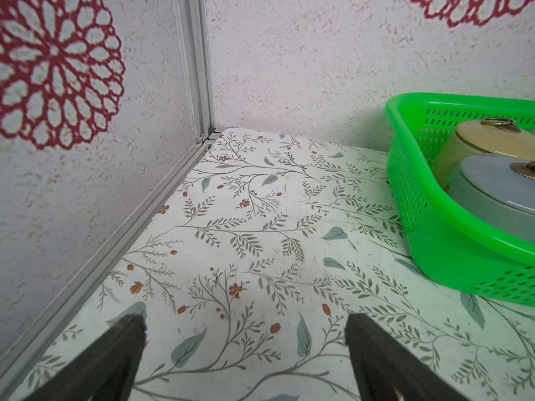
(1) Suppose the image were accidentally flipped top-to-bottom. On which side of centre would the bright green basket at x=477, y=259 then be, right or left?
Solution: right
(2) If the camera swivels sideways, in which direction, right or left, is the bright green basket at x=477, y=259 lost before it is ever centred?
Solution: left
(3) Would cropping away the left half of the photo leave the tea canister at x=495, y=135 in it?
Solution: yes
